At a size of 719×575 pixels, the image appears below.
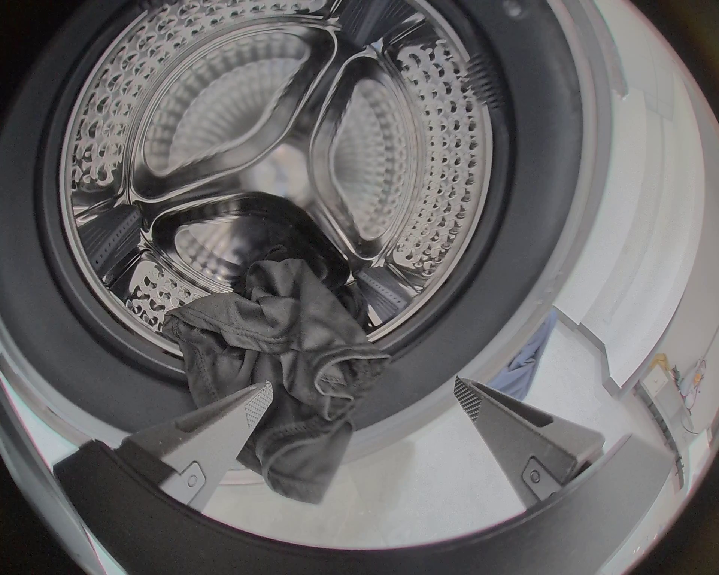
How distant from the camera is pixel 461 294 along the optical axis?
161mm

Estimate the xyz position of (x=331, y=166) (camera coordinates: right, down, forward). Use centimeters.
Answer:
(-4.2, -18.3, 26.4)

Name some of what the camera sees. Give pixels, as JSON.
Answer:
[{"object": "hanging cloth", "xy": [364, 393]}]

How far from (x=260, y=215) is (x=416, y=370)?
0.300 meters

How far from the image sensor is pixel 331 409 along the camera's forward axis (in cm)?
12.1

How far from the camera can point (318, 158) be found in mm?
245

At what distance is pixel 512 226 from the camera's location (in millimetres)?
119

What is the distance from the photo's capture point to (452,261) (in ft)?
0.588

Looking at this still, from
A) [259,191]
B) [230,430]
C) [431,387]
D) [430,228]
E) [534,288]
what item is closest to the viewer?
[230,430]

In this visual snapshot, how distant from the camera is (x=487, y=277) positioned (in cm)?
14.2

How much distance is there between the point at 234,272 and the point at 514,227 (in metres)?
0.409

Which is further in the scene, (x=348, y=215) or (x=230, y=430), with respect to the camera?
(x=348, y=215)

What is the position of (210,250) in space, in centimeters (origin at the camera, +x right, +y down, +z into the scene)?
(-25.7, -6.4, 28.3)

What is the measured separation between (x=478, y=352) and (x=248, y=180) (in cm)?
33.2

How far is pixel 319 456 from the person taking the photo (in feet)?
0.329

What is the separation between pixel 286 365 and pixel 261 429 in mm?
49

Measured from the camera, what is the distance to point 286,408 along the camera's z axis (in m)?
0.114

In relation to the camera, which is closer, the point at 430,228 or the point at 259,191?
the point at 259,191
